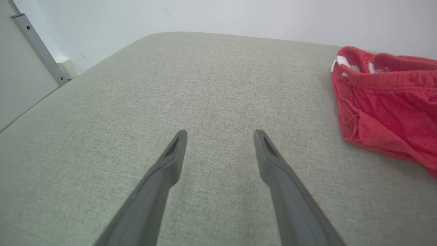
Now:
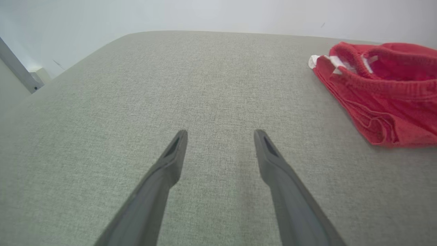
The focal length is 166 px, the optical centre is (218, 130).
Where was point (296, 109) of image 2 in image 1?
[329, 124]
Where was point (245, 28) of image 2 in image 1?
[270, 34]
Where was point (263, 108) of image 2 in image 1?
[293, 120]
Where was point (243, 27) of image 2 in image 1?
[268, 32]
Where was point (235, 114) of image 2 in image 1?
[265, 124]
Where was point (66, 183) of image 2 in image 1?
[95, 180]
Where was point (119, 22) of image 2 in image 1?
[146, 20]
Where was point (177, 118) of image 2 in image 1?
[205, 123]
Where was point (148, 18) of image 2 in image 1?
[174, 19]
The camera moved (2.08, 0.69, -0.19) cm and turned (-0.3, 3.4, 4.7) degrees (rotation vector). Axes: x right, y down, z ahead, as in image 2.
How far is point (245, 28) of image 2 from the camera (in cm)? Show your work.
Match in image 1: (270, 34)
Lens distortion: small
With the camera's turn undone = (270, 34) rotated by (0.3, -3.4, -4.7) degrees = (252, 31)
Disparity in x = 252 - 245 = 7 px, too small to triangulate
Depth ≈ 54.4 cm
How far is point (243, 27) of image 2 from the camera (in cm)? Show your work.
Match in image 1: (268, 32)
Lens distortion: small
With the camera's turn undone = (268, 32) rotated by (0.3, -3.4, -4.7) degrees = (250, 29)
Disparity in x = 250 - 243 = 7 px, too small to triangulate
Depth ≈ 54.2 cm
